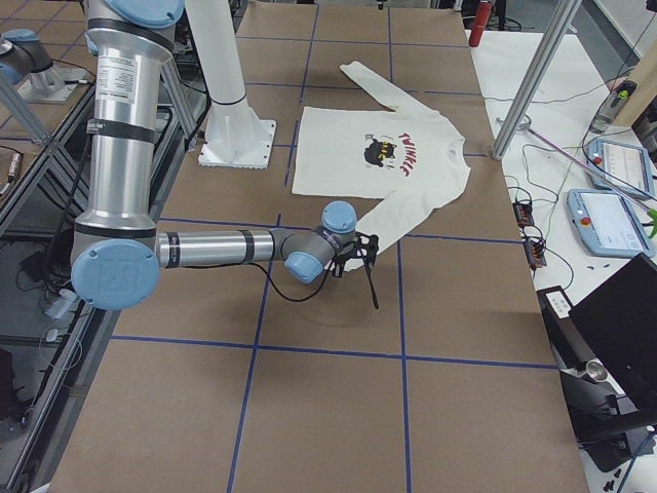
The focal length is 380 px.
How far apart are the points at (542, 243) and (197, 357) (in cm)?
116.0
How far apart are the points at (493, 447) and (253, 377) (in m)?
0.60
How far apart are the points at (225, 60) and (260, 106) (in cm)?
47.6
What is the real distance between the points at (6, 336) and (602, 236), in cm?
257.7
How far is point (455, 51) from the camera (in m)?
1.90
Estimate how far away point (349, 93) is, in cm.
169.7
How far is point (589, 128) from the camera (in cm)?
170.1
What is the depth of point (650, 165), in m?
1.57
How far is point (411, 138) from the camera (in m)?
1.52
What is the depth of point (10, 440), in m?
1.56
